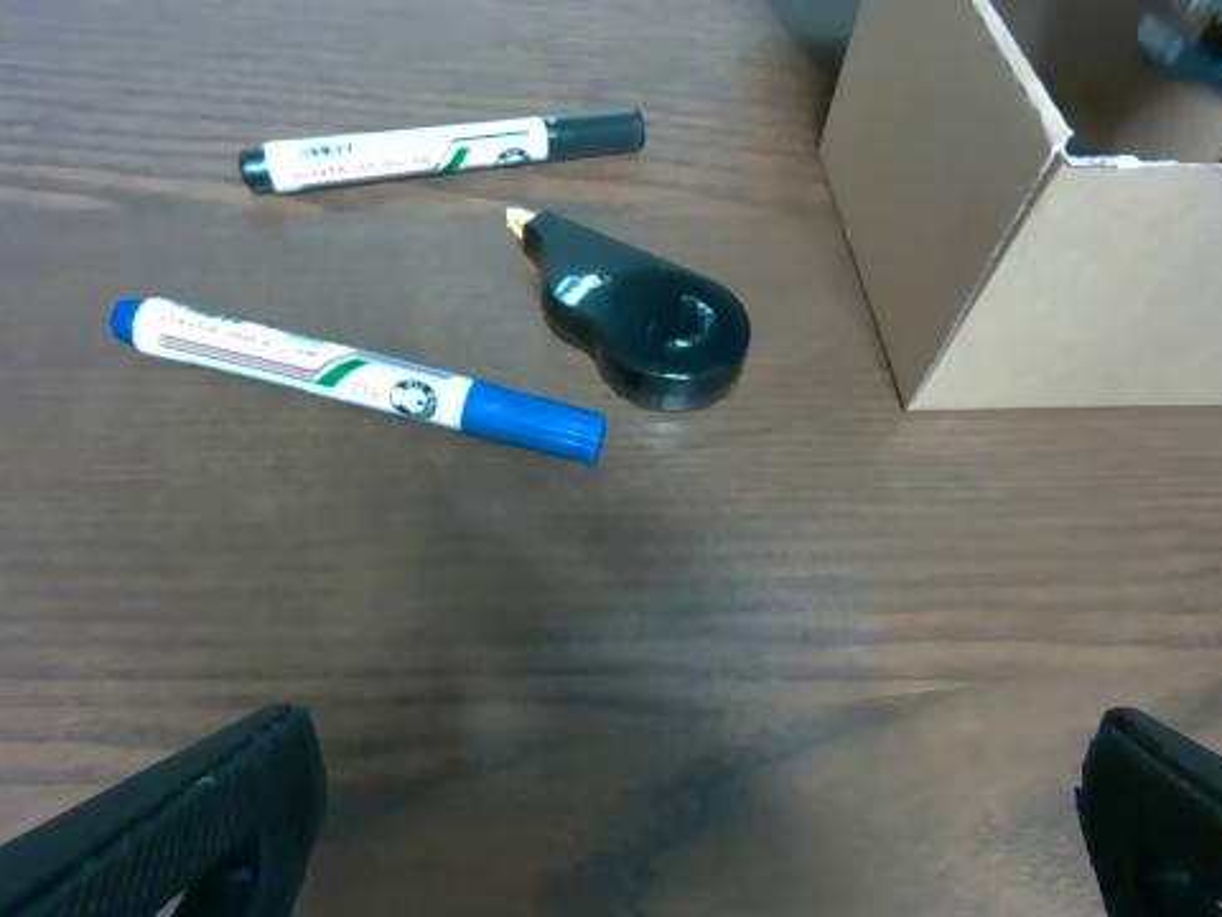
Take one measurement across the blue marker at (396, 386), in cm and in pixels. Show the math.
True size ≈ 13.9 cm
Endpoints: (112, 315), (601, 438)
Size in pixels = sqrt((601 - 112)^2 + (438 - 315)^2) = 504 px
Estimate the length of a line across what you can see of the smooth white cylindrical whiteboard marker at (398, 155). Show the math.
True size ≈ 13.9 cm
Endpoints: (240, 170), (643, 133)
Size in pixels = sqrt((643 - 240)^2 + (170 - 133)^2) = 405 px
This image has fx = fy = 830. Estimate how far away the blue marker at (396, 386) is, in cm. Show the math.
Distance = focal length * true size / size in pixels = 830 * 13.9 / 504 = 22.9 cm
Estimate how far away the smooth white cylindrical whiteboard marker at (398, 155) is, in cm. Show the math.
Distance = focal length * true size / size in pixels = 830 * 13.9 / 405 = 28.5 cm
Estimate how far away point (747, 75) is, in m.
0.361
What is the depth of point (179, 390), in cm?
23.2
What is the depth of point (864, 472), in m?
0.252
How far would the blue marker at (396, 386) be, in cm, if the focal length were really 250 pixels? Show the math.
Distance = focal length * true size / size in pixels = 250 * 13.9 / 504 = 6.9 cm
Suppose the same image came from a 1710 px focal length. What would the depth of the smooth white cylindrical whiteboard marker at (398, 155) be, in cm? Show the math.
Distance = focal length * true size / size in pixels = 1710 * 13.9 / 405 = 58.7 cm
